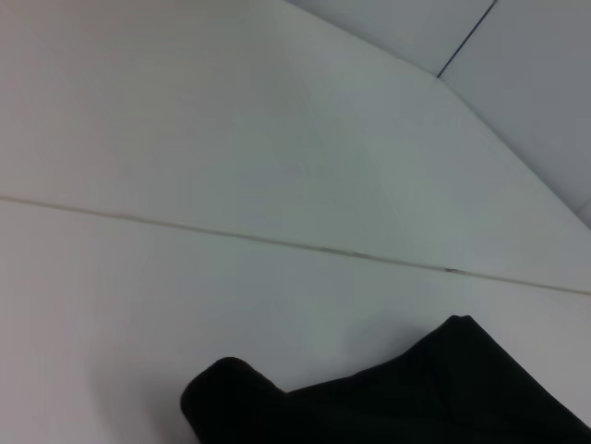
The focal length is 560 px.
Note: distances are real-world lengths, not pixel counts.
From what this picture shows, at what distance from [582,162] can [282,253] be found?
698mm

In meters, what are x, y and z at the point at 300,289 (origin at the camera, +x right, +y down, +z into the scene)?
(0.007, 0.038, 0.330)

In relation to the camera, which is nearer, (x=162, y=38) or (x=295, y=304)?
(x=295, y=304)

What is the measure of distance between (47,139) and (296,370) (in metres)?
0.183

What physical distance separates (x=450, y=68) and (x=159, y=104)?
80.5 centimetres

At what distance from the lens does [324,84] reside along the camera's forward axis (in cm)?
66.1

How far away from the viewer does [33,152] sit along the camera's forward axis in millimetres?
296

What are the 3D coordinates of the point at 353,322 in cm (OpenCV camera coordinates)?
(3.8, 5.8, 33.5)

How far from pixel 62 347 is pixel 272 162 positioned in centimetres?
25.0

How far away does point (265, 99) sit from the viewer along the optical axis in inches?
20.66

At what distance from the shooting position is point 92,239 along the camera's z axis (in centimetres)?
27.1

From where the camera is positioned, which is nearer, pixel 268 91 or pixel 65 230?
pixel 65 230

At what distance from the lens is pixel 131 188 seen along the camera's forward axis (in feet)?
1.041

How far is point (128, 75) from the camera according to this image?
1.364ft

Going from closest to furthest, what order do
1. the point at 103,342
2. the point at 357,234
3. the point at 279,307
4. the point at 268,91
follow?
the point at 103,342, the point at 279,307, the point at 357,234, the point at 268,91

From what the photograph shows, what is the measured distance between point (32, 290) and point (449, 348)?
9.49 inches

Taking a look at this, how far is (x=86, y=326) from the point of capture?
232 millimetres

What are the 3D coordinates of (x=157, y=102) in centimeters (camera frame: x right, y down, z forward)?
(-9.5, -8.9, 40.8)

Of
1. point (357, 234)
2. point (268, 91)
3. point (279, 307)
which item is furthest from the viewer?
point (268, 91)

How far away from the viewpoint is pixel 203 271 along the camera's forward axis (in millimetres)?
297

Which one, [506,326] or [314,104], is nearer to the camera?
[506,326]

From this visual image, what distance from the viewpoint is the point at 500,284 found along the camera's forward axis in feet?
1.632

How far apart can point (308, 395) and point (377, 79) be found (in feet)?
2.095
